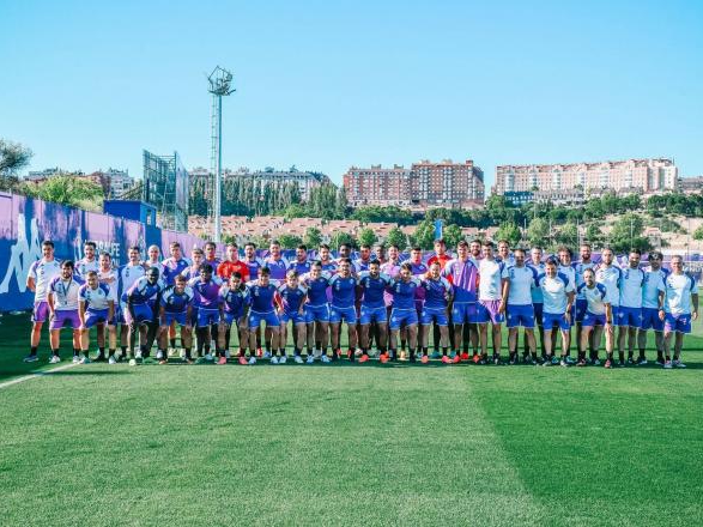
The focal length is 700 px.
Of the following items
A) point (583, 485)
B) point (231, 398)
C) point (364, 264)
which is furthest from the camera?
point (364, 264)

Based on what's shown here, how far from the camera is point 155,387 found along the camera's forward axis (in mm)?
8905

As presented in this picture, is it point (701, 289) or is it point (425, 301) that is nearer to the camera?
point (425, 301)

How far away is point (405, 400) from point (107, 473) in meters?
3.86

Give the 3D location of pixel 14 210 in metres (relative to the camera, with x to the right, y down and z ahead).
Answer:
(-8.65, -1.37, 18.05)

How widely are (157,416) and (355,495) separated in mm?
3051

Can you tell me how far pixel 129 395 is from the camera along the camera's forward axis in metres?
8.33

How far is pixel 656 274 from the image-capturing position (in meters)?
12.0

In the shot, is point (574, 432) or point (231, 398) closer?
point (574, 432)

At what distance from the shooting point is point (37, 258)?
62.4 feet

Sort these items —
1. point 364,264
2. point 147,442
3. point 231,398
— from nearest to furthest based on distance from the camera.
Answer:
point 147,442
point 231,398
point 364,264

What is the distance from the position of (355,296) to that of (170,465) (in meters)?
6.68

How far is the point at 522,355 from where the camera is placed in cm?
1231

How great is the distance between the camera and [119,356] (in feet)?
37.9

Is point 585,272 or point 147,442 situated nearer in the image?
point 147,442

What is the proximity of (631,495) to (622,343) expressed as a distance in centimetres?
722

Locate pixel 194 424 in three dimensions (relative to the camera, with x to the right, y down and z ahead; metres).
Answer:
(-1.55, 1.59, 6.95)

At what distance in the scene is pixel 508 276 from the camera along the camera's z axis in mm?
11696

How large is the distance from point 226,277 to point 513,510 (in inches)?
337

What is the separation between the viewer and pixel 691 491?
5.16 metres

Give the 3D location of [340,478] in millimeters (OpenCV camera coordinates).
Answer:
(-82, 1641, 5356)

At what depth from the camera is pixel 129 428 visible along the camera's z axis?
675 cm

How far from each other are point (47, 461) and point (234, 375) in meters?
4.44
